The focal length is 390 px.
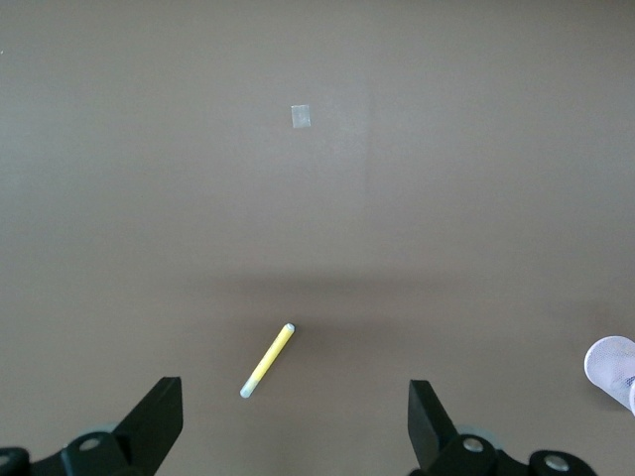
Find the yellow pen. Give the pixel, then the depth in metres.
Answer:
(267, 359), 0.560 metres

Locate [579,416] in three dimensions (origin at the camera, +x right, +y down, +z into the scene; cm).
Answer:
(38.6, 25.9, 56.8)

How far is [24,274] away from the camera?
570mm

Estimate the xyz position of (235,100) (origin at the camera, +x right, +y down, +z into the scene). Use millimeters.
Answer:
(-116, -194, 525)

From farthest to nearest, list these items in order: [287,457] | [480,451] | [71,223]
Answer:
[287,457]
[71,223]
[480,451]

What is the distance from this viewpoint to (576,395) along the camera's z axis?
0.563 m

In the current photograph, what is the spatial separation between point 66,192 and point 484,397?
2.237ft

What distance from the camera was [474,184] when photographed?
0.528 m

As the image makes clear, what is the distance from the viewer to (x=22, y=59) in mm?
527

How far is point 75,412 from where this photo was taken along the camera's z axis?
0.597 metres

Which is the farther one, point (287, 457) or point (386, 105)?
point (287, 457)

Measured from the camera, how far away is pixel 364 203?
0.537m

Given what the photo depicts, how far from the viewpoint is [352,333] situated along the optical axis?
563 mm

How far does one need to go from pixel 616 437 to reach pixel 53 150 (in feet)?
3.038

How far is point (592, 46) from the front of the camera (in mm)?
498

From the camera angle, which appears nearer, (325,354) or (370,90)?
(370,90)

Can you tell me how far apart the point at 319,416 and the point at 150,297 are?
1.024 ft

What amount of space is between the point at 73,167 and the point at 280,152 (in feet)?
0.978
